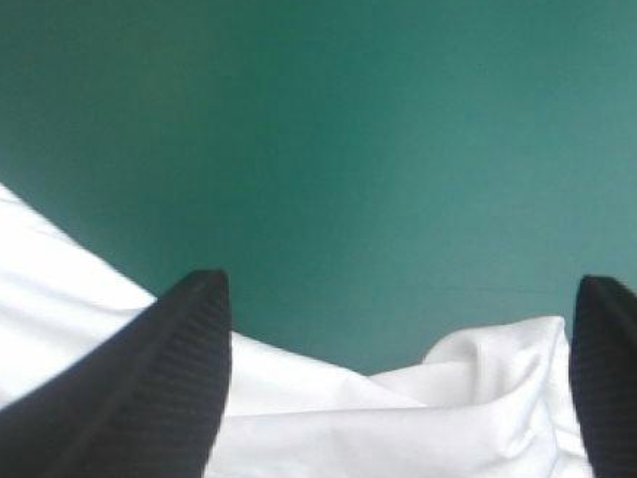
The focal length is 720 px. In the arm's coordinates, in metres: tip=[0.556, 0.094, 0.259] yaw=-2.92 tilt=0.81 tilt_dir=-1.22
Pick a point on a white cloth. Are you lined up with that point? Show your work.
White cloth: at (464, 435)
Going straight down, the gripper lands at: (454, 409)
Offset right in the image ~ 0.004 m
Offset up in the image ~ -0.010 m
Image right, in the arm's axes = (cos(yaw), sin(yaw)) = (cos(-2.92), sin(-2.92)) = (-0.976, -0.220)
Image up, in the arm's axes = (-sin(yaw), cos(yaw)) = (0.220, -0.976)
Move = offset right * image right + offset up * image up = 0.004 * (-0.976, -0.220) + (-0.010) * (0.220, -0.976) = (-0.006, 0.009) m
New position = tip + move = (0.556, 0.094) + (-0.006, 0.009) = (0.550, 0.103) m
Length of the move = sqrt((-0.006)**2 + 0.009**2) = 0.011 m
Lined up (within 0.02 m)? 0.011 < 0.02, so yes
